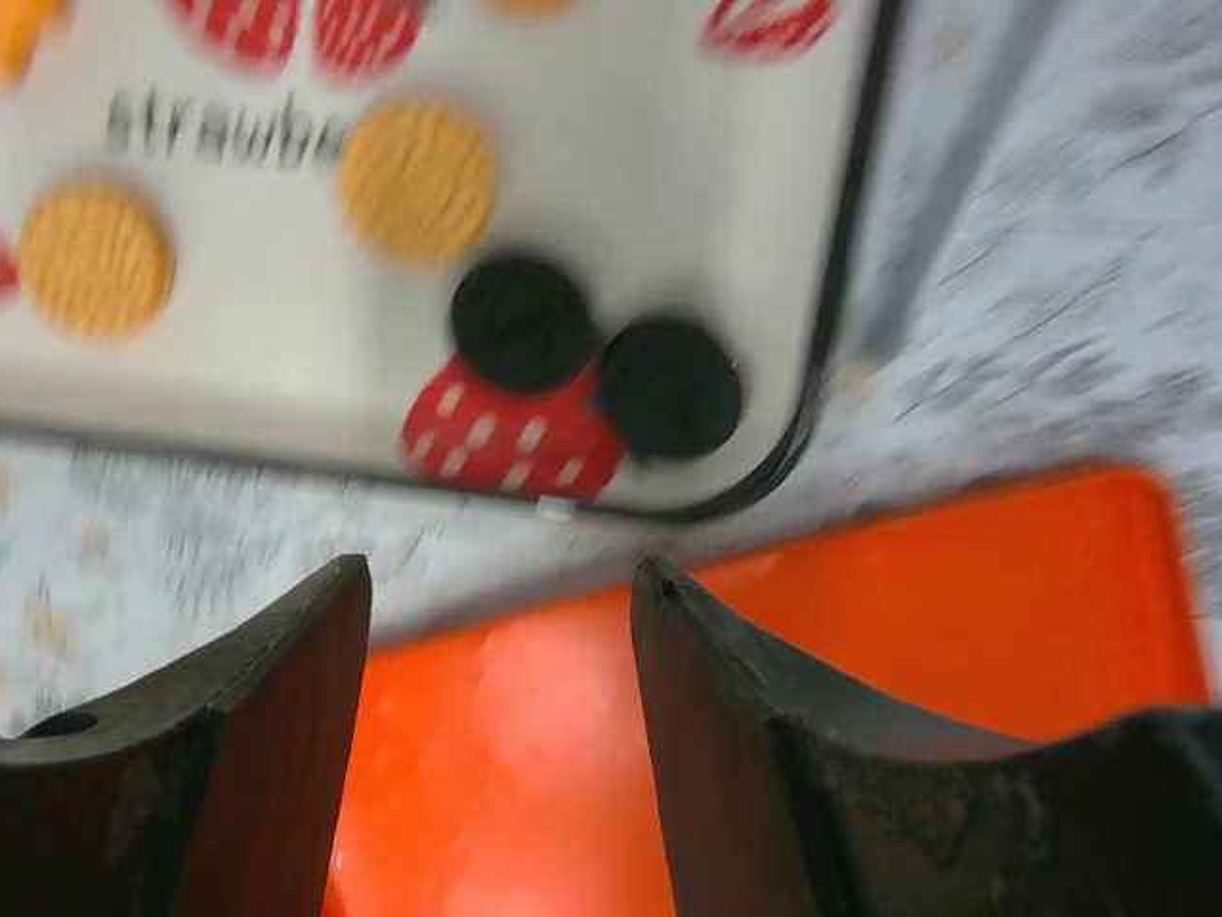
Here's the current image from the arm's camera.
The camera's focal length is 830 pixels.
Q1. need width of the orange-yellow cookie @ (419, 172)
Give it in m.
A1. 0.050 m

Q2. How wide is the black cookie @ (520, 314) from the gripper's point of view, in m?
A2. 0.041 m

Q3. please estimate depth for the black cookie @ (520, 314)
Give it in m.
A3. 0.254 m

Q4. Report the point-to-point distance between the orange-yellow cookie @ (419, 172) and the orange plastic lid @ (997, 602). Give it in m.
A4. 0.237 m

